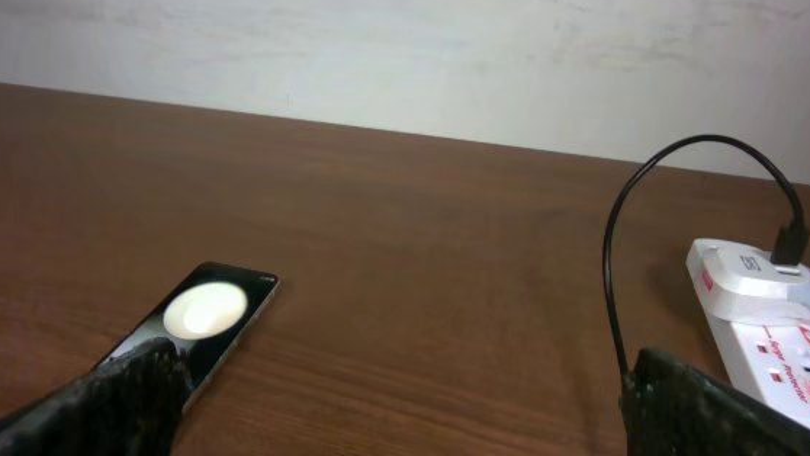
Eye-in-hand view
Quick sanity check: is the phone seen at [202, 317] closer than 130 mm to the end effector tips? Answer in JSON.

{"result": false}

